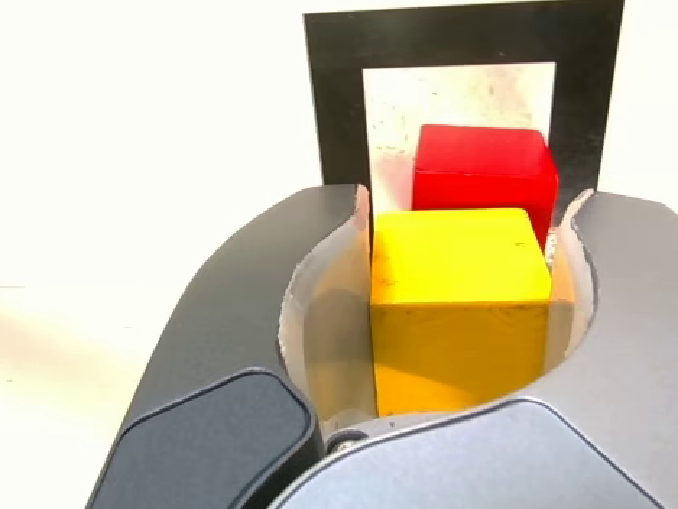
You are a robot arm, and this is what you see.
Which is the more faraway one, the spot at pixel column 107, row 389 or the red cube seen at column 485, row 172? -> The spot at pixel column 107, row 389.
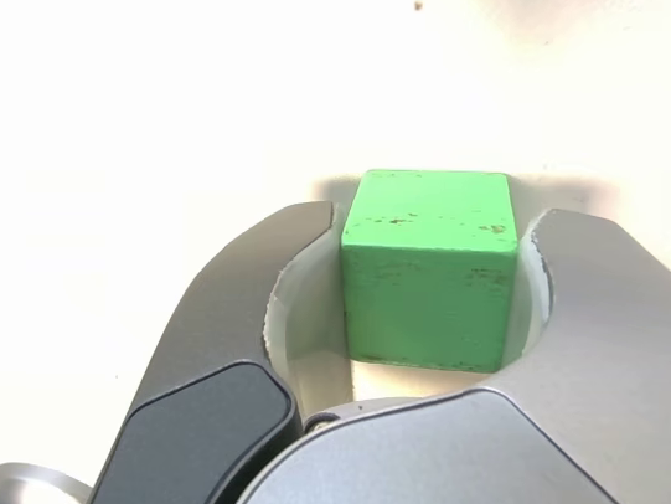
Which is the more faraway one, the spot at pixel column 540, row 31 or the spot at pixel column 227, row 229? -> The spot at pixel column 227, row 229.
